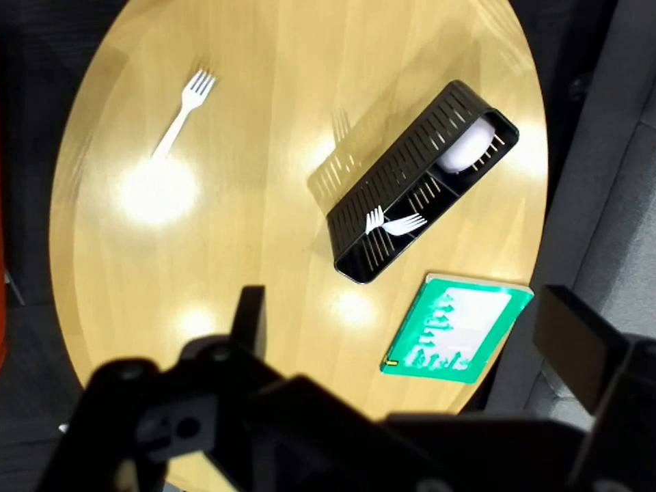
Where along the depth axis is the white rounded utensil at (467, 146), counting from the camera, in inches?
The camera is 22.9 in from the white rounded utensil at (467, 146).

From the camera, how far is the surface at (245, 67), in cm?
It's roughly 57.4 cm from the lens.

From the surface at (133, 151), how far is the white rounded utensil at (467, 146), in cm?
About 40.0 cm apart.

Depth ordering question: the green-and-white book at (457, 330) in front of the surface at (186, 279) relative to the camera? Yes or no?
No

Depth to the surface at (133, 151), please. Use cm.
Roughly 60.9 cm from the viewpoint.

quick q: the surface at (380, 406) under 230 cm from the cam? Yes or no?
Yes

